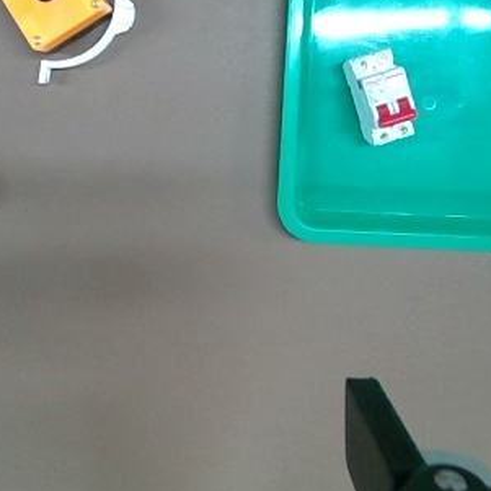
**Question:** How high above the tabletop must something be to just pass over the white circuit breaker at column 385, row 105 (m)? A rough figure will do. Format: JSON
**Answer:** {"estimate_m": 0.07}

